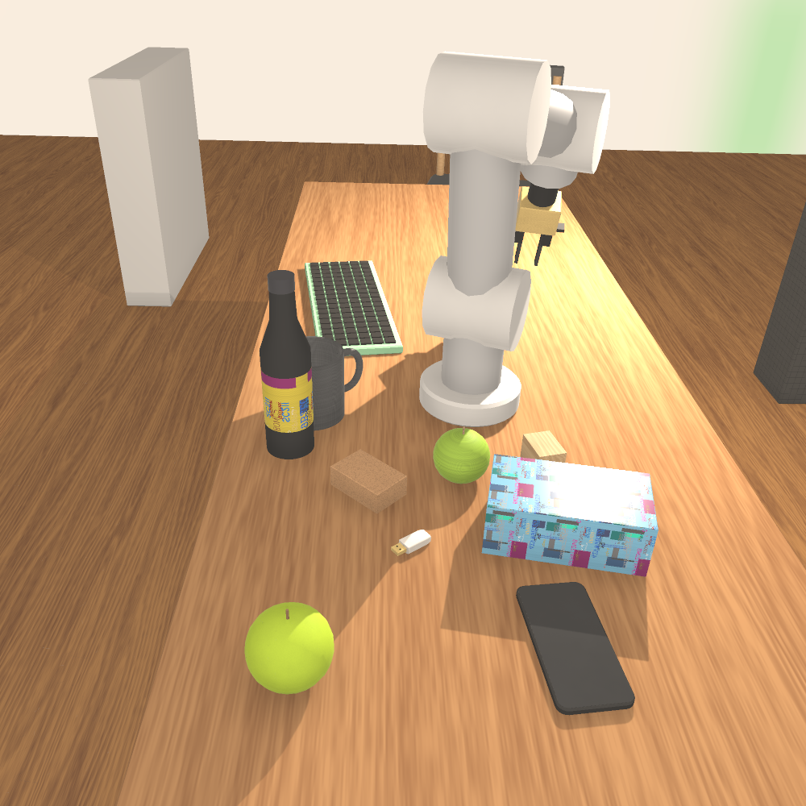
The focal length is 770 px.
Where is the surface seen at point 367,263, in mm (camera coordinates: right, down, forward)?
(-68, -266, 1467)

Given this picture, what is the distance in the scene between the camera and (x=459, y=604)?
758 millimetres

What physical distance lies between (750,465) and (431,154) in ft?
11.10

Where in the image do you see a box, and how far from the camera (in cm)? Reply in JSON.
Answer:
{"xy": [571, 515], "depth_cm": 77.9}

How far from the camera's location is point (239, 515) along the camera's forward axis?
862mm

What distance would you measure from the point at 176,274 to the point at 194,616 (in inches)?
95.03

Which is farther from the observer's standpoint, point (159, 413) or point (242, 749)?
point (159, 413)

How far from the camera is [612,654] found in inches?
27.62

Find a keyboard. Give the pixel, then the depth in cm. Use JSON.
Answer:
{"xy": [351, 307], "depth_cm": 129.8}

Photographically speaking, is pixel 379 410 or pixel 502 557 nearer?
pixel 502 557

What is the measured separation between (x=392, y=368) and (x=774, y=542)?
0.56m

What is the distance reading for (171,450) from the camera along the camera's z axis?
2106 millimetres

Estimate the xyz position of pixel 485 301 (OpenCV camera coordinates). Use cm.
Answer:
(10.1, -12.4, 94.8)

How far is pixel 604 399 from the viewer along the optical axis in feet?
3.60

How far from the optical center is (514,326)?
3.191ft

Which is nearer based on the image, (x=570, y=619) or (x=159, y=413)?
(x=570, y=619)

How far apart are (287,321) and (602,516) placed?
15.83 inches

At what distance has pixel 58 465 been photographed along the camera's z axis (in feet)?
6.67

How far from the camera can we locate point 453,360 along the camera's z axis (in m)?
1.02
